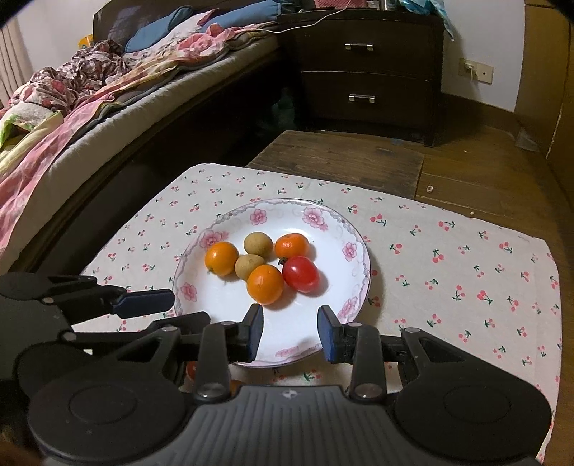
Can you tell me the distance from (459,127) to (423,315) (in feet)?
3.831

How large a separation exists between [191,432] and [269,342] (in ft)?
0.615

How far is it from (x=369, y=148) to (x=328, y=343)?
0.412 metres

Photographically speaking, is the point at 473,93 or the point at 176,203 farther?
the point at 473,93

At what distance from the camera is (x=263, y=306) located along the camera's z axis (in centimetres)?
25.1

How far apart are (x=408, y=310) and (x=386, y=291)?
0.096 feet

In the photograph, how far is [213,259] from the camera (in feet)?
0.850

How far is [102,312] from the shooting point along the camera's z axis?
150mm

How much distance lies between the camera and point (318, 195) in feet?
1.108

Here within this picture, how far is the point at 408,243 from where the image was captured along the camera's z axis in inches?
10.80

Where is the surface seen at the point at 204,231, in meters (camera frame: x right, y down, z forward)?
(-0.095, -0.020, 0.289)

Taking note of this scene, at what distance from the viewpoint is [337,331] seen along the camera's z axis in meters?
0.105

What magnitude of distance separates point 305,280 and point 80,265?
1.227ft

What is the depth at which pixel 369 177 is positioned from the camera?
1.239 ft

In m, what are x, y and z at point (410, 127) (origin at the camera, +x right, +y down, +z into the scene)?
(0.448, -0.451, 0.841)

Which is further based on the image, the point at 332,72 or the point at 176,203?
the point at 332,72

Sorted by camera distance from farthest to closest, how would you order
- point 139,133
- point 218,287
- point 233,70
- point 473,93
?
point 473,93 → point 233,70 → point 139,133 → point 218,287

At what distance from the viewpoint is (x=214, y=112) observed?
59.8 centimetres

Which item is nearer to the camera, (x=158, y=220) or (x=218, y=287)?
(x=218, y=287)

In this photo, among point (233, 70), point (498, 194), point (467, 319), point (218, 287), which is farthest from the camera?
point (498, 194)

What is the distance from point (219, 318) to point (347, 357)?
17.5 cm

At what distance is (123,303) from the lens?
0.523ft

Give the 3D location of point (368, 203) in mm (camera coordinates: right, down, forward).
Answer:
(96, -56, 312)
